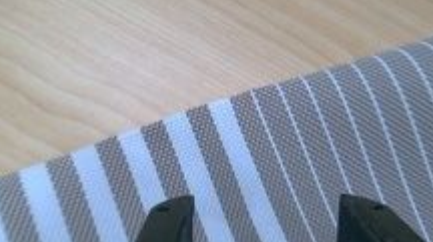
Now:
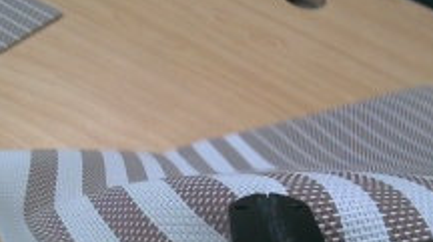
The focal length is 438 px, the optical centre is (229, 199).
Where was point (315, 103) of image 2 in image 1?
[356, 29]
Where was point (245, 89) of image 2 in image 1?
[253, 11]
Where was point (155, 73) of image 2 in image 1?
out of view
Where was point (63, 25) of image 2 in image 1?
out of view
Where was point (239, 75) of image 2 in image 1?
out of view
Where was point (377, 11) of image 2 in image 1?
out of view
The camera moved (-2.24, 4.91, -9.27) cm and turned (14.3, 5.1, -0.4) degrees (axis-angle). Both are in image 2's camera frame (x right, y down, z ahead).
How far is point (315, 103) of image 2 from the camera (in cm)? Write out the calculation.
Match in image 1: (356, 29)
Lens distortion: small
With the camera's turn undone = (356, 29) rotated by (-14.3, -5.1, 0.4) degrees = (309, 149)
Parallax in y = 149 - 103 = 46 px
Pixels from centre = 149 - 199 = -50 px
Depth = (focal length * move down - pixels from centre * move ahead) / parallax = (438 * 4.91 - (-50) * (-9.27)) / 46 = (2150.58 - 463.5) / 46 = 1687.08 / 46 = 36.7 cm
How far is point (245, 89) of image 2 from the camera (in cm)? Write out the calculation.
Match in image 1: (253, 11)
Lens distortion: small
With the camera's turn undone = (253, 11) rotated by (-14.3, -5.1, 0.4) degrees = (214, 130)
Parallax in y = 130 - 89 = 41 px
Pixels from centre = 130 - 199 = -69 px
Depth = (focal length * move down - pixels from centre * move ahead) / parallax = (438 * 4.91 - (-69) * (-9.27)) / 41 = (2150.58 - 639.63) / 41 = 1510.95 / 41 = 36.9 cm
